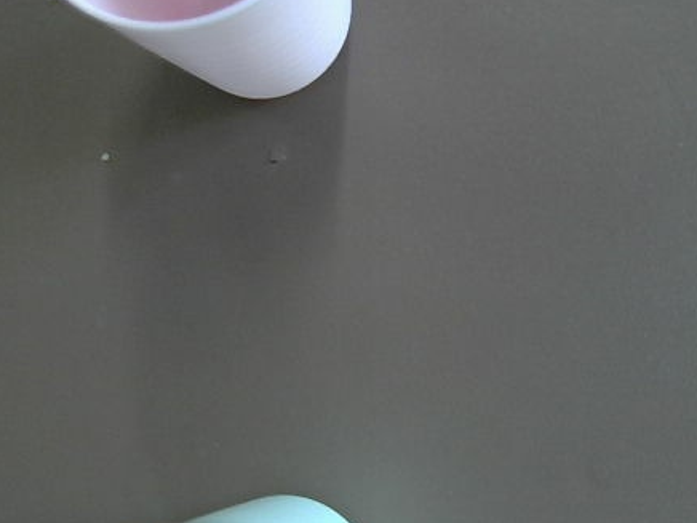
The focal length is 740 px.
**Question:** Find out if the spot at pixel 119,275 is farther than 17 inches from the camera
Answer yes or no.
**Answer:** no

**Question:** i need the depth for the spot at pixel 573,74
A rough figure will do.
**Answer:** 23 centimeters

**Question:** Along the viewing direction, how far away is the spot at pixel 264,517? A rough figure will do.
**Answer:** 19 centimeters

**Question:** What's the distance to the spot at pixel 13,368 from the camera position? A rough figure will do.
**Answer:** 25 centimeters

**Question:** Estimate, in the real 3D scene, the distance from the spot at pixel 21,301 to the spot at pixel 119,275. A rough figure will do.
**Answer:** 3 centimeters

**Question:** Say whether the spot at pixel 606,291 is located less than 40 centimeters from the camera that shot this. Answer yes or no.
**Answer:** yes

